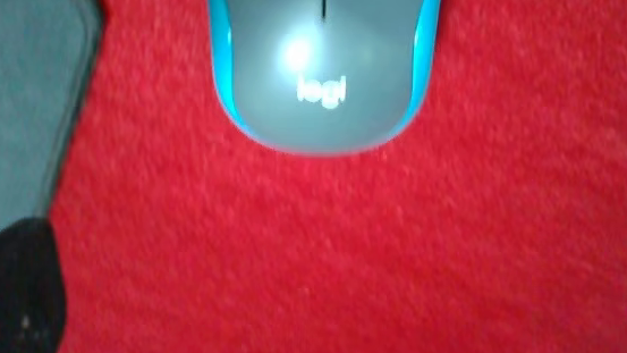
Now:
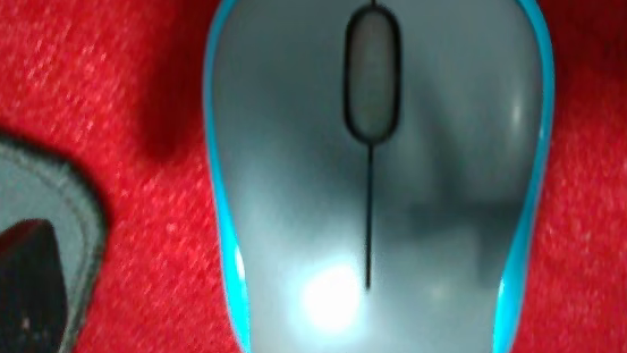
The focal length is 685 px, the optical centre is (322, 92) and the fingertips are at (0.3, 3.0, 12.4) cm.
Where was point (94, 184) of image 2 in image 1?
out of view
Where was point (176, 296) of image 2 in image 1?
[160, 86]
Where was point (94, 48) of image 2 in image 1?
out of view
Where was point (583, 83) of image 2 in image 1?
out of view
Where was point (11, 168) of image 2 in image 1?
out of view
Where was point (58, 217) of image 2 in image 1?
[62, 12]
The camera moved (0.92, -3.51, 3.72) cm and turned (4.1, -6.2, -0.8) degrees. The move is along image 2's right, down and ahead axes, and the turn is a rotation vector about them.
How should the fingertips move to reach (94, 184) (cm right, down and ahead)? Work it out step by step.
Match in image 1: out of view, so can't triangulate
Depth by eye ≈ 14.5 cm
Right of the camera = (x − centre x) × depth / focal length = (94 − 322) × 14.5 / 685 = -4.8 cm
Down from the camera = (y − centre y) × depth / focal length = (184 − 92) × 14.5 / 685 = 1.9 cm
From the fingertips = (right, down, depth) − fingertips = (-4.8, 1.9, 14.5) − (0.3, 3.0, 12.4) = (-5.1, -1.1, 2.1) cm
Between the fingers? no
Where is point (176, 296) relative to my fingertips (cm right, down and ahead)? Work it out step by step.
Match in image 1: (160, 86)
Lens distortion: small
Corrected for the turn = (160, 86) rotated by (-4.1, 6.2, 0.8) degrees = (236, 133)
Shift in y = 133 − 296 = -163 px
Pixels from centre = 133 − 92 = 41 px
Depth = (focal length × move down − pixels from centre × move ahead) / shift = (685 × (-3.51) − 41 × 3.72) / (-163) = (-2404.35 − 152.52) / (-163) = -2556.87 / (-163) = 15.7 cm
Right of the camera = (x − centre x) × depth / focal length = (176 − 322) × 15.7 / 685 = -3.3 cm
Down from the camera = (y − centre y) × depth / focal length = (296 − 92) × 15.7 / 685 = 4.7 cm
From the fingertips = (right, down, depth) − fingertips = (-3.3, 4.7, 15.7) − (0.3, 3.0, 12.4) = (-3.6, 1.7, 3.3) cm
Between the fingers? no
